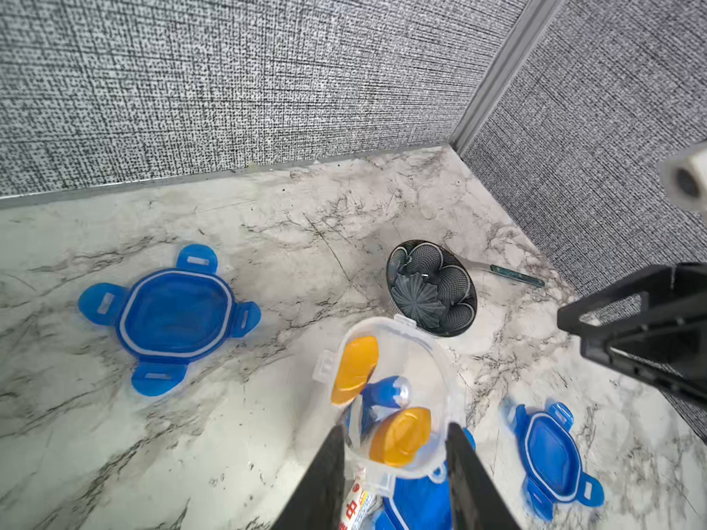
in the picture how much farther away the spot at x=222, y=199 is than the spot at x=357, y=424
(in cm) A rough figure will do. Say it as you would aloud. nineteen centimetres
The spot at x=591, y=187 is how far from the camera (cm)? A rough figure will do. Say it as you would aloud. forty-nine centimetres
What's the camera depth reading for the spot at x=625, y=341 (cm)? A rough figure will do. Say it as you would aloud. fourteen centimetres
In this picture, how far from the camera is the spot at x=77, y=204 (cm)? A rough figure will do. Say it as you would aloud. thirty centimetres
